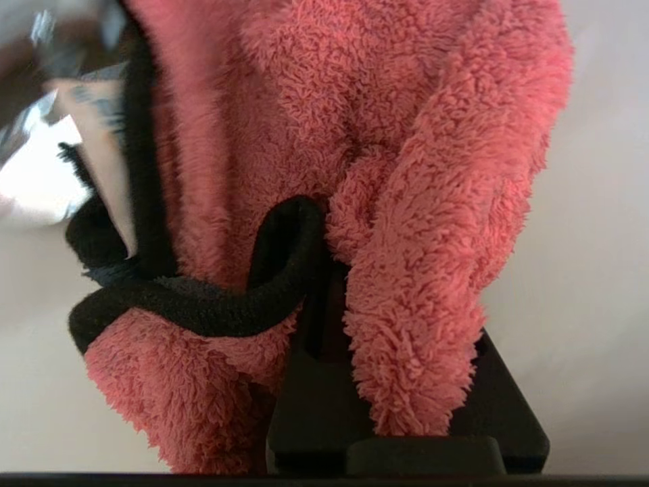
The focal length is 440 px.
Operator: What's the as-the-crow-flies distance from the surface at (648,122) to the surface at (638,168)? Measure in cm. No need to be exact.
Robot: approx. 1 cm
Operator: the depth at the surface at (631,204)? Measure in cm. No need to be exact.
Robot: approx. 10 cm
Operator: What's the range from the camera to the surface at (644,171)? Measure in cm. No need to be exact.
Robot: approx. 10 cm
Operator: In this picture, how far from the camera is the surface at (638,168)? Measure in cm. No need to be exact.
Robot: approx. 10 cm
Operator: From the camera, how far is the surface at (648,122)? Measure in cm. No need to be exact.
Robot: approx. 10 cm
